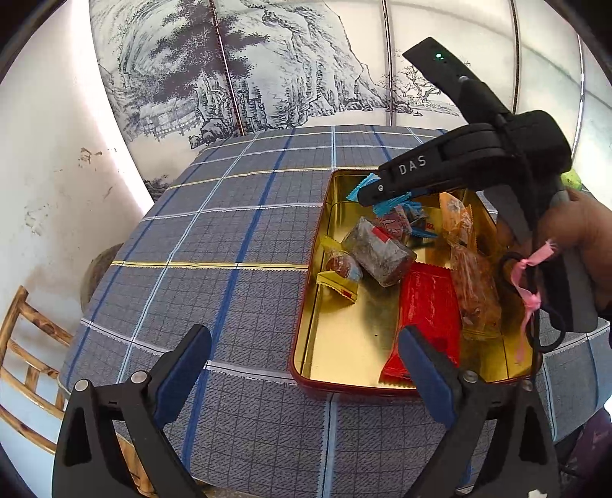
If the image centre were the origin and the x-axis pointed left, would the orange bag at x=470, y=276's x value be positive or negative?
negative
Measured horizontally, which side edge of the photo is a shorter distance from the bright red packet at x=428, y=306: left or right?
right
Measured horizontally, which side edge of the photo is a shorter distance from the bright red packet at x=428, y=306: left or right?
right
